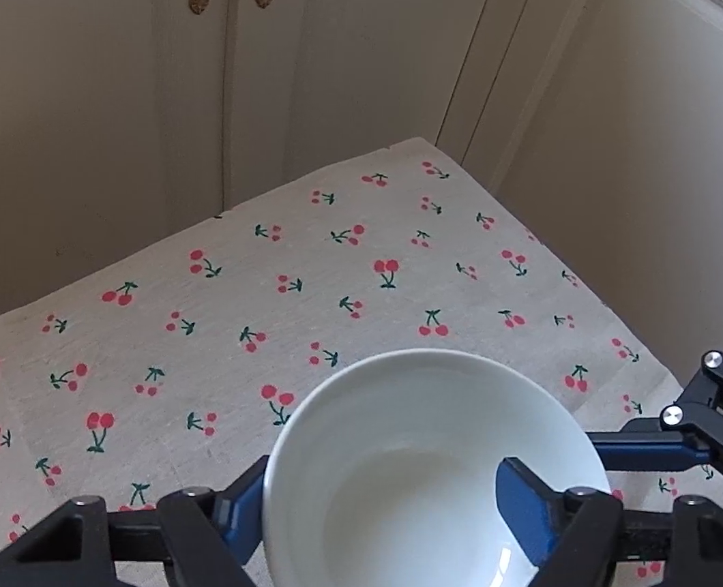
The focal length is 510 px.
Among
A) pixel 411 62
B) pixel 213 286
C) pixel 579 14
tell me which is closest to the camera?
pixel 213 286

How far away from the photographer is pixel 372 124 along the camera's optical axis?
681 mm

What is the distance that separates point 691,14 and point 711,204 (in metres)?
0.229

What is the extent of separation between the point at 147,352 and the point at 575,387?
0.641ft

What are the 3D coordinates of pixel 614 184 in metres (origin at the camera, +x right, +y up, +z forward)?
(0.328, 0.151, 0.601)

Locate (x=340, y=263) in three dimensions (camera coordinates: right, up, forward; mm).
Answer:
(-10, 15, 249)

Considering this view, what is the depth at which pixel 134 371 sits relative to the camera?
0.644 feet

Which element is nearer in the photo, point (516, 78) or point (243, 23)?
point (243, 23)

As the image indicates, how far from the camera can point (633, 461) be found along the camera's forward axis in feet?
0.482

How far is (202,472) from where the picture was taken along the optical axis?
0.177 metres

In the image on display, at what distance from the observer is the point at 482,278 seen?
10.24 inches

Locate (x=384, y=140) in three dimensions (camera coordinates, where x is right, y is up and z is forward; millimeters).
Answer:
(31, 226, 728)

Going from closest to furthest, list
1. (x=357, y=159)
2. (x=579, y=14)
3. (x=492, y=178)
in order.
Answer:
(x=357, y=159) → (x=579, y=14) → (x=492, y=178)

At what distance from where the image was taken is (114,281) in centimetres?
22.0

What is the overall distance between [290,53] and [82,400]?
43.4cm

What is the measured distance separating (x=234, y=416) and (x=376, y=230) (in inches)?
4.81

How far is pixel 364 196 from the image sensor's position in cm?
27.7

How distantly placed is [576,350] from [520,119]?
531mm

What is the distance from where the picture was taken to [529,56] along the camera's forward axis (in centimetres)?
61.2

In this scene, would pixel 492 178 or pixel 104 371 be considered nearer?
pixel 104 371

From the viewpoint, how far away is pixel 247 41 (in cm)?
45.1

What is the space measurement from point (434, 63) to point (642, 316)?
0.463 metres
